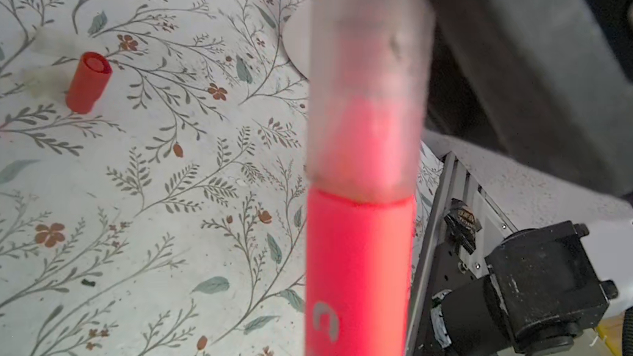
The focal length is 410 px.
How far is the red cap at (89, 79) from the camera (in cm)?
26.0
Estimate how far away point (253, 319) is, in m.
0.280
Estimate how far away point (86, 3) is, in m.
0.313
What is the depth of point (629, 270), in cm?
30.3
